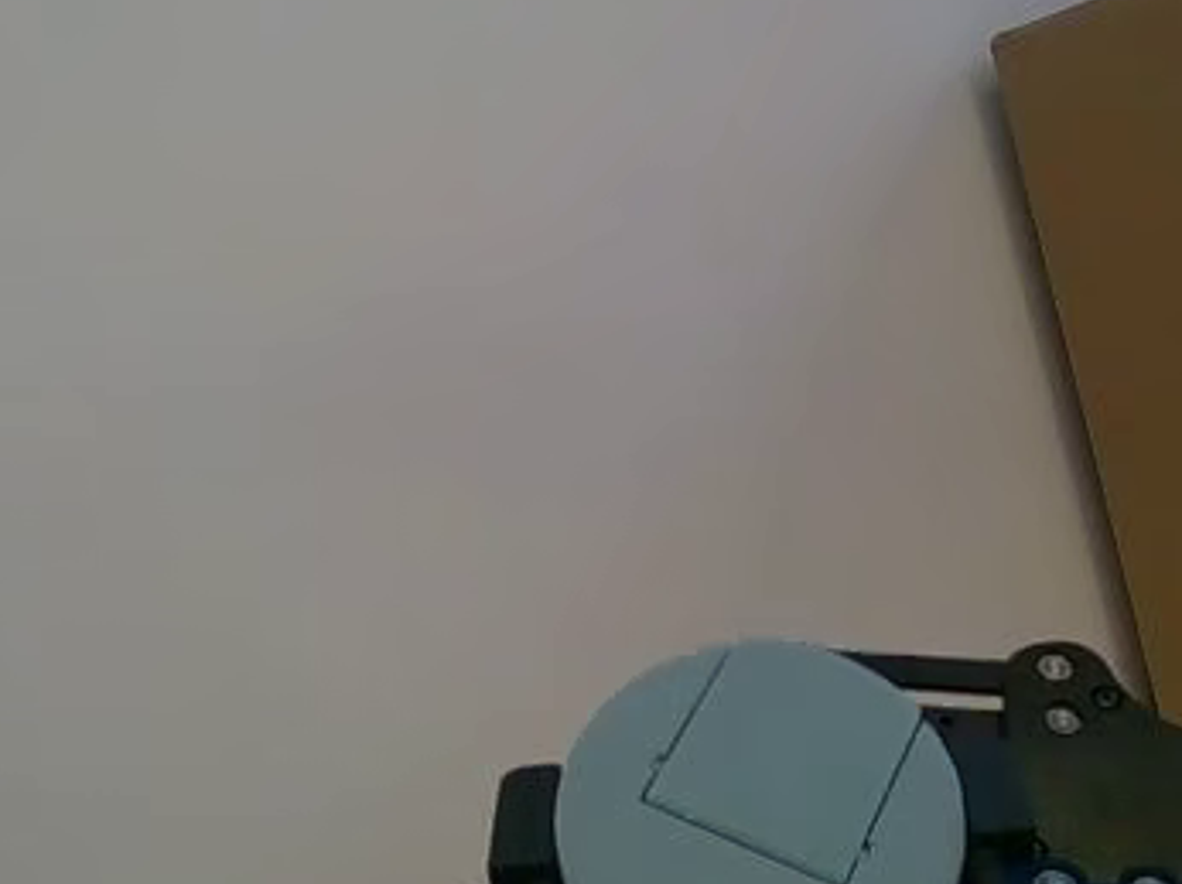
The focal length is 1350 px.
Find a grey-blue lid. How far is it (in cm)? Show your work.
Location: (760, 800)
Edges: (561, 861), (961, 861)
Span in the image = 961 - 561 = 400 px
True span ~ 4.9 cm
Depth = focal length * true span / span in the image = 1350 * 4.9 / 400 = 16.5 cm
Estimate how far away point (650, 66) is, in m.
0.654
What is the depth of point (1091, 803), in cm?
21.7
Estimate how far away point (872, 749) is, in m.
0.173
